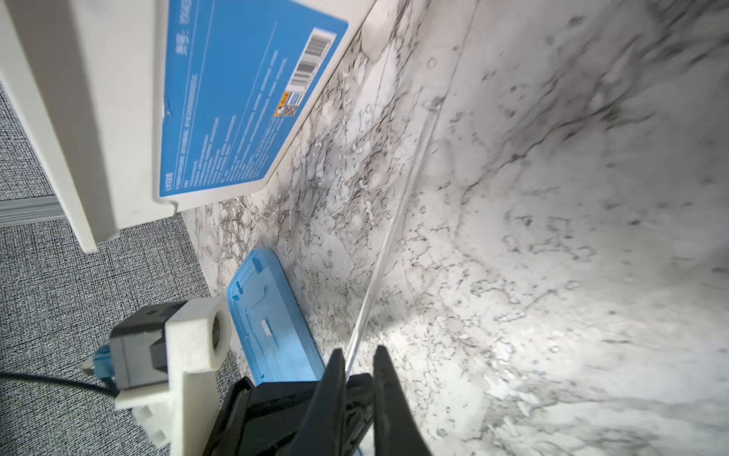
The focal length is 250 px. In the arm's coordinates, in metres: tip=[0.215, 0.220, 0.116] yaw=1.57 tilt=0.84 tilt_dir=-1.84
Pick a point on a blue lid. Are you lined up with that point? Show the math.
Blue lid: pixel (282, 355)
Going straight down, the gripper lands at: (467, 272)
Gap right in the image ≈ -0.250 m
Gap up in the image ≈ -0.215 m
Image right, in the arm's axes = (cos(yaw), sin(yaw)) = (cos(1.57), sin(1.57)) = (0.001, 1.000)
Image up, in the arm's axes = (-sin(yaw), cos(yaw)) = (-1.000, 0.001)
Move = gap right × image right + gap up × image up = -0.250 × (0.001, 1.000) + (-0.215) × (-1.000, 0.001) = (0.215, -0.250) m
Goal = tip + move = (0.215, 0.220) + (0.215, -0.250) = (0.430, -0.030) m
Distance to move = √(0.215² + (-0.250)²) = 0.330 m
Lined up (within 0.02 m)? 0.330 ≥ 0.02, so no
